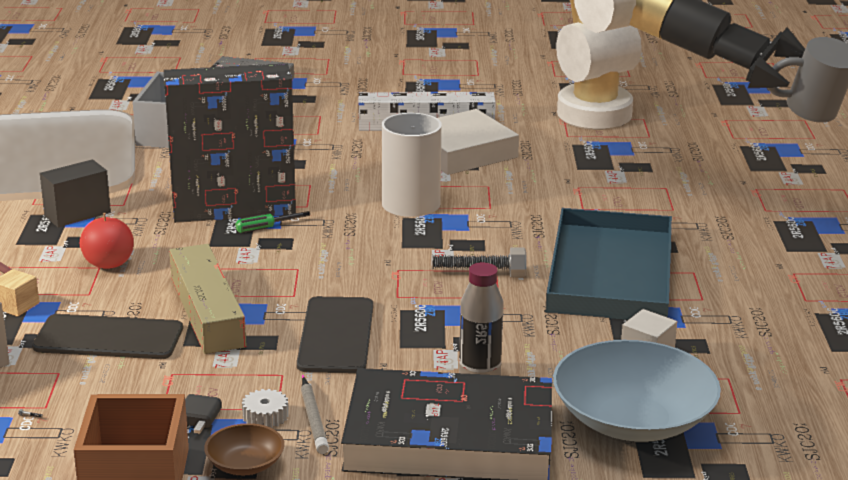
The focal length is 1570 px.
Question: What's the depth to the bottle @ (481, 322)?
Answer: 1.65 metres, roughly.

Question: distance camera the screwdriver @ (265, 221)
Answer: 2.00 metres.

Question: What's nearer the camera in this picture, the point at (562, 20) or the tray @ (610, 264)?
Answer: The tray @ (610, 264) is nearer the lens.

Question: How far is the point at (698, 11) from where the picture was taken?
Answer: Close to 1.97 metres.

Question: At what distance from the camera does the box @ (475, 142) appear?
Answer: Approximately 2.18 metres.

Question: Estimate the camera's range to the point at (779, 68).
Answer: Approximately 1.93 metres.

Question: Of the point at (401, 185) and the point at (461, 448), which lies nearer to the camera?
Answer: Closer: the point at (461, 448)

